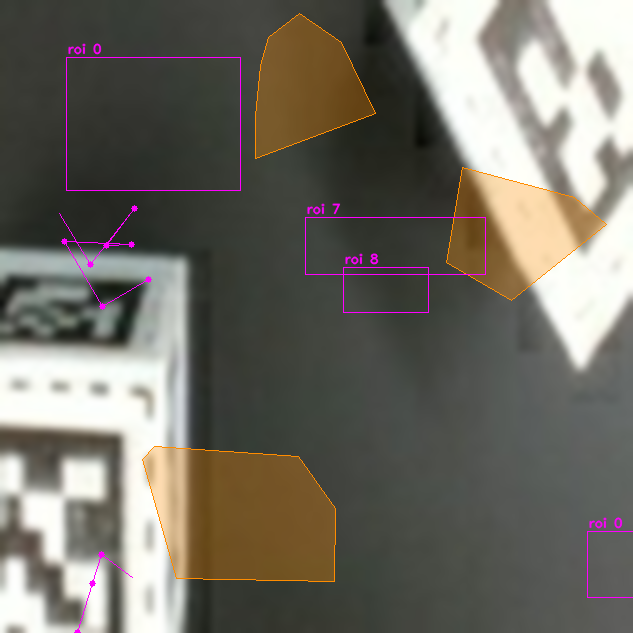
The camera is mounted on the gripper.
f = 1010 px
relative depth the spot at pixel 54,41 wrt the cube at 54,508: 2.2 cm
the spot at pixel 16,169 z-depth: 14.6 cm
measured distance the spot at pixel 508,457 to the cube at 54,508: 7.0 cm
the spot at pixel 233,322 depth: 15.1 cm
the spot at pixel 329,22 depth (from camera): 14.5 cm
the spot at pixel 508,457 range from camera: 15.5 cm
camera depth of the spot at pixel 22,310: 13.2 cm
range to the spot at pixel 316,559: 15.6 cm
